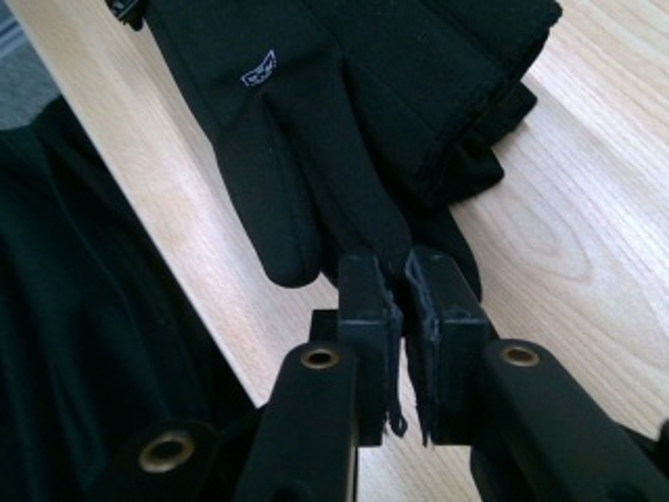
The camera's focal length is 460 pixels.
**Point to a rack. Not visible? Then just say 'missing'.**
missing

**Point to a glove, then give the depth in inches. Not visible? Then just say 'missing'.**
(362, 116), 5 inches

